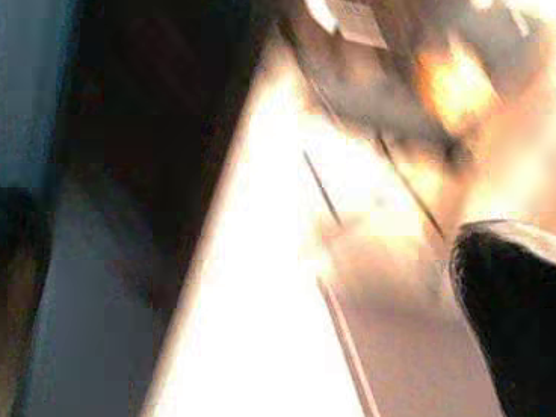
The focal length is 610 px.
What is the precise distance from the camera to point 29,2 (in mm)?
75

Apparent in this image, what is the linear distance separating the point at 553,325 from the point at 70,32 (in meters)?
0.071

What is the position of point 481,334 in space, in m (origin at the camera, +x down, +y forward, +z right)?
(0.019, 0.099, 0.031)

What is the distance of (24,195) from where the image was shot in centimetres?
8.9

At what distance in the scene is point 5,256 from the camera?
0.078 metres

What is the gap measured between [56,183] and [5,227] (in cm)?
1.1

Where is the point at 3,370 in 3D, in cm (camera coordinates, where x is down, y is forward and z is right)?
(2.3, 8.2, -3.9)

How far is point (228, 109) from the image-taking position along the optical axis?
3.33 inches

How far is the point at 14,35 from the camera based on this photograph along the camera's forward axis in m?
0.078

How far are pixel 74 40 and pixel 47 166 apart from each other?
0.020 metres

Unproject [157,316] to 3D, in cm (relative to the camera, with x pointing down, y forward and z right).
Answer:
(1.8, 10.1, -2.0)

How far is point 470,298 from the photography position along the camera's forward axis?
10.0 centimetres

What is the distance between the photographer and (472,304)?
100 millimetres

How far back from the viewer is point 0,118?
0.277 feet

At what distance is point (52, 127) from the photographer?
0.274ft
